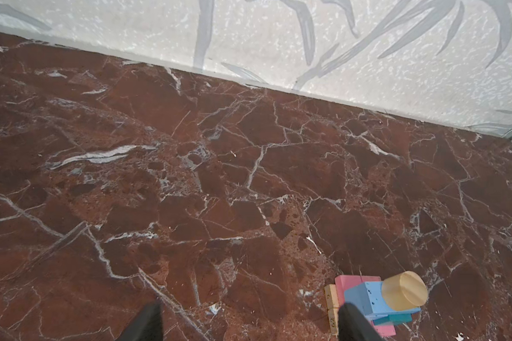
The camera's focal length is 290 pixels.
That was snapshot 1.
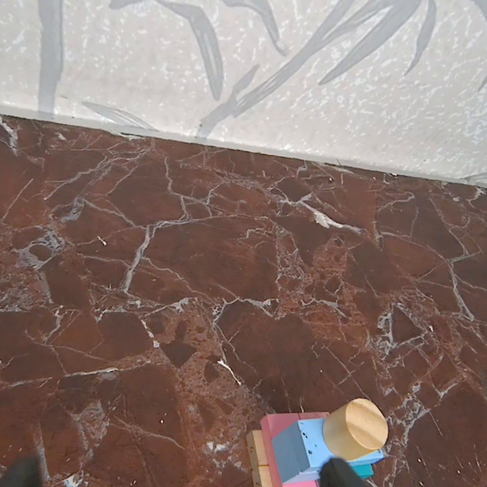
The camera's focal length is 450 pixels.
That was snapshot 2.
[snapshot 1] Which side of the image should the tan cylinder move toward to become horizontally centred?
left
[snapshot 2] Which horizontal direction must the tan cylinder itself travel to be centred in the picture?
left
